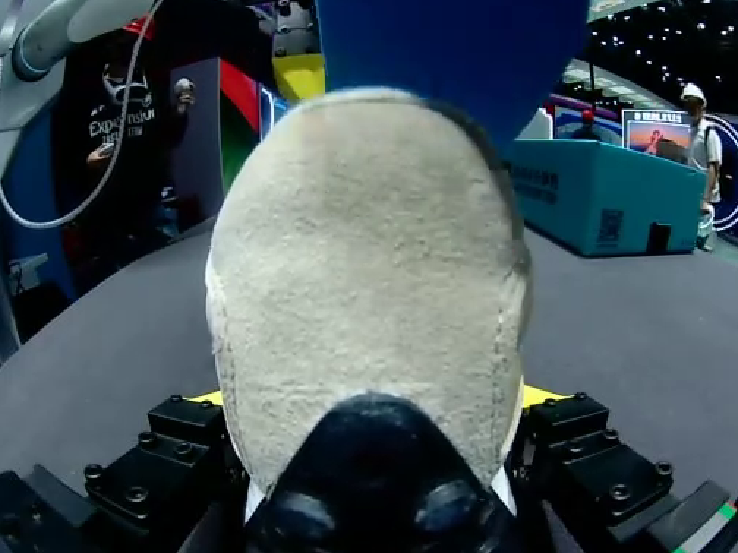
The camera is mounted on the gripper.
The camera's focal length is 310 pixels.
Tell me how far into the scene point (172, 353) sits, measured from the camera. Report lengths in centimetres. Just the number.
17.4

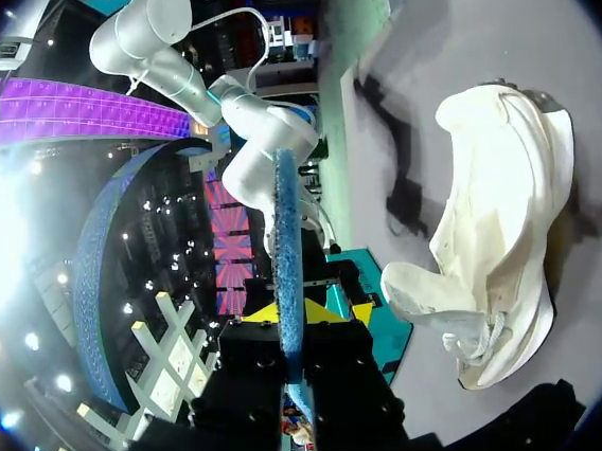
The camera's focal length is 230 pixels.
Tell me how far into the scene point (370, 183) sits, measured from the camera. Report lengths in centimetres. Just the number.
61.7

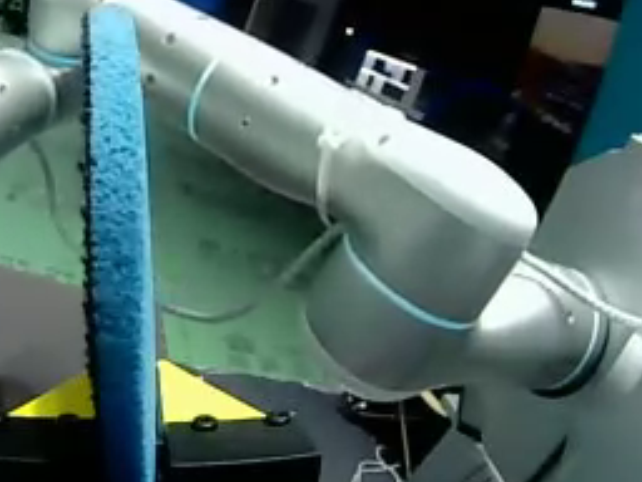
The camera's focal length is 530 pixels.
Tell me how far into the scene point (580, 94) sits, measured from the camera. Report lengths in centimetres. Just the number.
424.2

